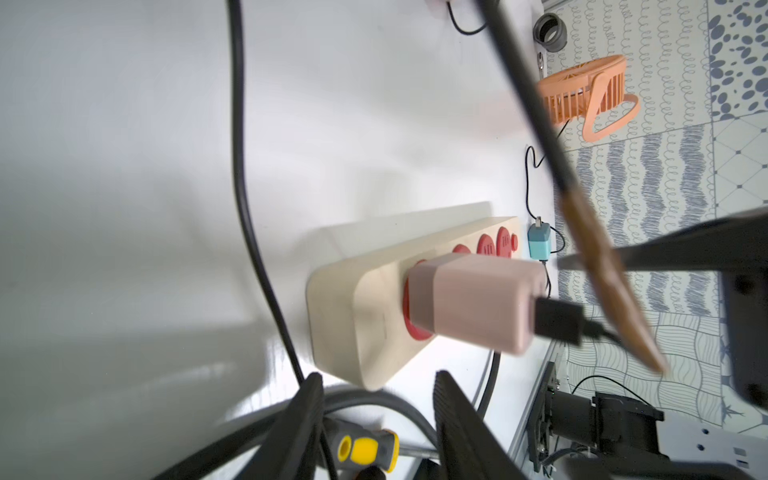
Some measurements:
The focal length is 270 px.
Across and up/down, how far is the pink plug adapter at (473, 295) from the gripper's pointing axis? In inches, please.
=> Right 1.3 in, up 1.1 in.
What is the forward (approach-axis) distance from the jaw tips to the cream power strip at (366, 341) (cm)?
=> Around 0.9 cm.
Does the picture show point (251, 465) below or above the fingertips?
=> Below.
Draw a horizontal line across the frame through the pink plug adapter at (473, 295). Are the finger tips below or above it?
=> Below.
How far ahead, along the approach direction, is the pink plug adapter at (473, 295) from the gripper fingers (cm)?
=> Around 1.2 cm.
